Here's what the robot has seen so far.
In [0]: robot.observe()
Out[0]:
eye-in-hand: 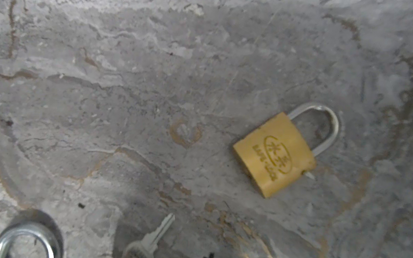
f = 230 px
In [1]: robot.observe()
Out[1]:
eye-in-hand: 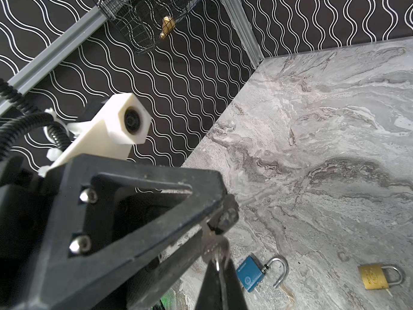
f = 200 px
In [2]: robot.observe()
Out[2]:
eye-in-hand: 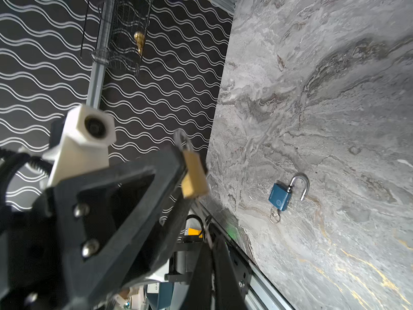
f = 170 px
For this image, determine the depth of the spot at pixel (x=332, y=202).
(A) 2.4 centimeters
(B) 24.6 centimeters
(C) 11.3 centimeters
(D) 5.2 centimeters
B
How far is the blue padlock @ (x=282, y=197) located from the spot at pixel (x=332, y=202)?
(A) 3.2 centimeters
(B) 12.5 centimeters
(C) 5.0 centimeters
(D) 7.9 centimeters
D
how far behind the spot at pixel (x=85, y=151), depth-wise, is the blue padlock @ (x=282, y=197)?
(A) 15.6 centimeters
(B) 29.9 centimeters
A
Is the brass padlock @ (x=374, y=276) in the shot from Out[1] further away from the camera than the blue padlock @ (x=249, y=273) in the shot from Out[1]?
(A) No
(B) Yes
A
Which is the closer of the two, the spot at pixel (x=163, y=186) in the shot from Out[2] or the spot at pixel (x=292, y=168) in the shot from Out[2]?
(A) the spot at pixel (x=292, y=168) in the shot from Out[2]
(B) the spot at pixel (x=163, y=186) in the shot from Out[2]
B
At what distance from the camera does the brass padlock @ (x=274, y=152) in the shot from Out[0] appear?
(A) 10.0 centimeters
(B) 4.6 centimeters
A
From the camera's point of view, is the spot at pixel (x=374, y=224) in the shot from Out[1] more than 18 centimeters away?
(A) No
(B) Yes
B
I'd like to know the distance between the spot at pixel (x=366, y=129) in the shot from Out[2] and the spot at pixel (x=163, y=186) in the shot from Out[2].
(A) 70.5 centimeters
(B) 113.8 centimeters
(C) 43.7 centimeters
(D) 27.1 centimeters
D
